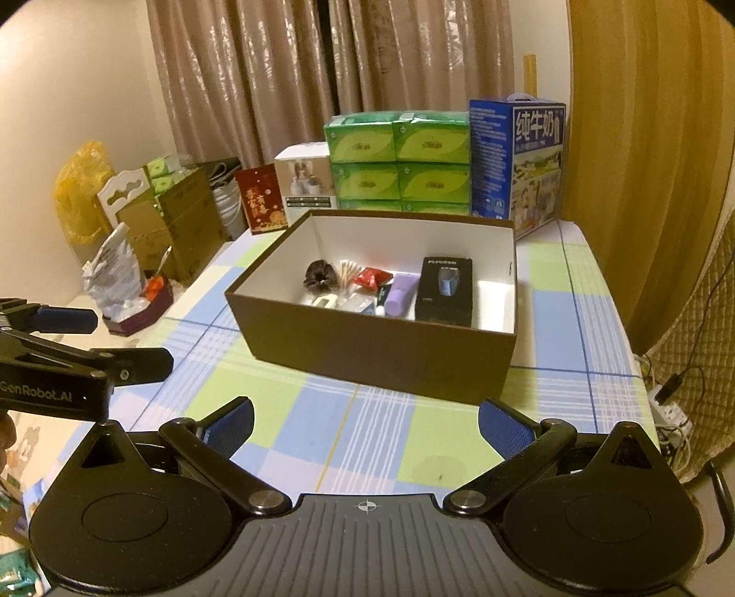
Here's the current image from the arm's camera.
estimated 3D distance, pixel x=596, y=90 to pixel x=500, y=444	75.4 cm
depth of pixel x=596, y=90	46.8 cm
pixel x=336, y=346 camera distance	38.7 cm
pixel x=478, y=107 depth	48.6 cm
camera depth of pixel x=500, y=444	10.9 cm
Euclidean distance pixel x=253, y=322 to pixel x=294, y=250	17.1 cm
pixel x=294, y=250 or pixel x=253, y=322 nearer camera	Pixel x=253, y=322
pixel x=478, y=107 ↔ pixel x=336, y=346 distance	46.3 cm
